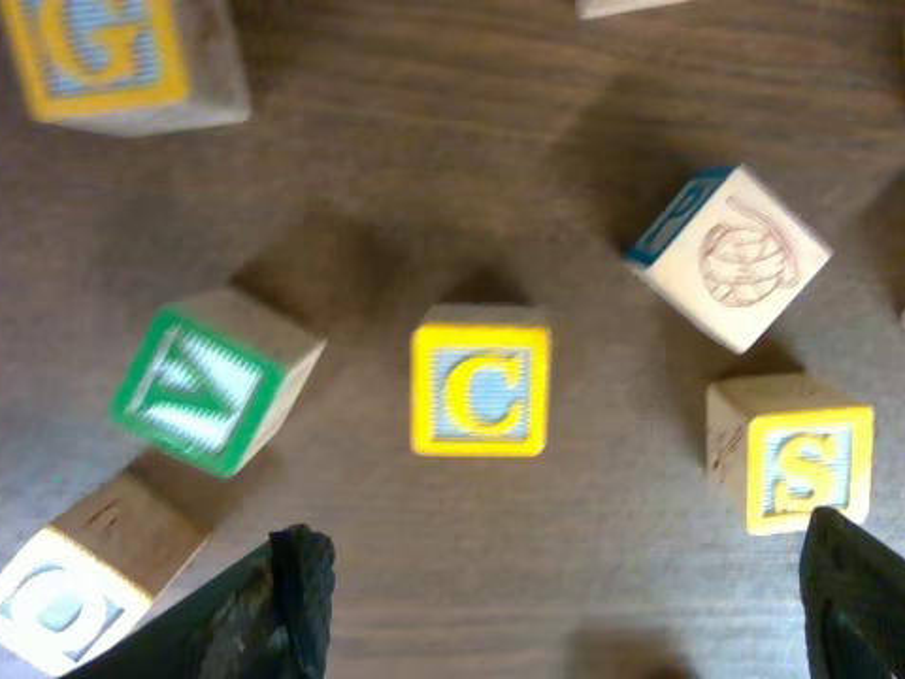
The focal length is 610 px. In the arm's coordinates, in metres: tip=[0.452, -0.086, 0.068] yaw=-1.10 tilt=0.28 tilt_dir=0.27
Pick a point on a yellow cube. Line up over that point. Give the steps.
Yellow cube: at (479, 346)
Where the gripper would land: (529, 452)
Gap right in the image ≈ -0.011 m
Gap up in the image ≈ 0.025 m
Image right, in the arm's axes = (cos(yaw), sin(yaw)) = (cos(-1.10), sin(-1.10)) = (0.454, -0.891)
Image up, in the arm's axes = (-sin(yaw), cos(yaw)) = (0.891, 0.454)
Move = gap right * image right + gap up * image up = -0.011 * (0.454, -0.891) + 0.025 * (0.891, 0.454) = (0.017, 0.021) m
Target = tip + move = (0.452, -0.086) + (0.017, 0.021) = (0.469, -0.065) m
Distance to move = sqrt(0.017^2 + 0.021^2) = 0.027 m
Already lined up (within 0.02 m)? 0.027 >= 0.02, so no
